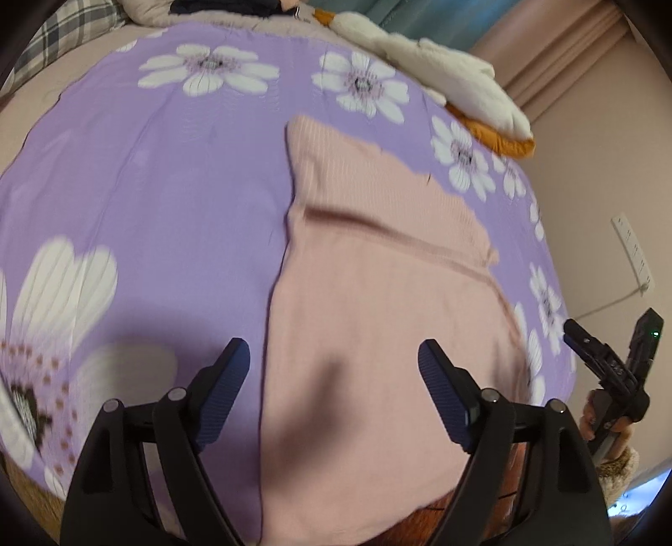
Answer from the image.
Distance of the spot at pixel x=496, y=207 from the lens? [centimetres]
Roughly 52.2 cm
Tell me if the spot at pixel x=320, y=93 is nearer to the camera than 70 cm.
Yes
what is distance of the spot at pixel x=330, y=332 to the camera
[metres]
Roughly 0.184 m
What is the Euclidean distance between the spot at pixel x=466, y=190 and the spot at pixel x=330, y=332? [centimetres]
Roughly 46.6 cm
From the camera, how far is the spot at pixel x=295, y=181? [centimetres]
Roughly 23.6 cm
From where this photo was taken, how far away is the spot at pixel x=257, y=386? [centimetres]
Roughly 14.4 cm
